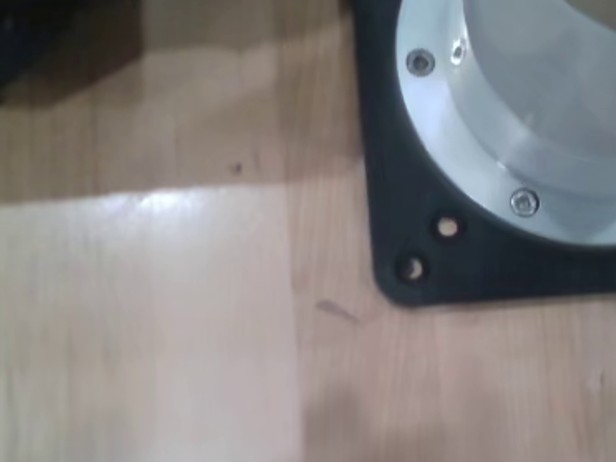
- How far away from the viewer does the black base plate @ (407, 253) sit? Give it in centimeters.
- It's roughly 31.2 cm from the lens.
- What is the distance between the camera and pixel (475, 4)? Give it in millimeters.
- About 230 mm.
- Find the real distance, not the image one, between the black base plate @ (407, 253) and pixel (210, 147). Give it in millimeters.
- Looks like 72 mm.
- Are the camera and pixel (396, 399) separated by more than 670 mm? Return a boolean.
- false
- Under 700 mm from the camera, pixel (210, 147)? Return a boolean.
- true
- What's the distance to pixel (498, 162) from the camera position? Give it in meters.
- It's 0.276 m away.
